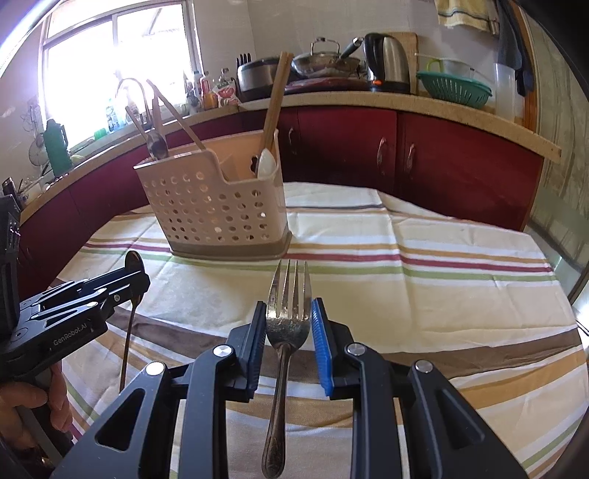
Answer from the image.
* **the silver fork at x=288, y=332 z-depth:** 11.1 centimeters
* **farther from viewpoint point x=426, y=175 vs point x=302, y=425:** Point x=426, y=175
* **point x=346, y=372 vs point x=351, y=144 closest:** Point x=346, y=372
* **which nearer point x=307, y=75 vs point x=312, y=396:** Point x=312, y=396
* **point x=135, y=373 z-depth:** 16.8 centimeters
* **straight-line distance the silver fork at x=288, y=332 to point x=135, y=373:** 18.6 centimeters
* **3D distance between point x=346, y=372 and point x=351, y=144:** 62.6 centimeters
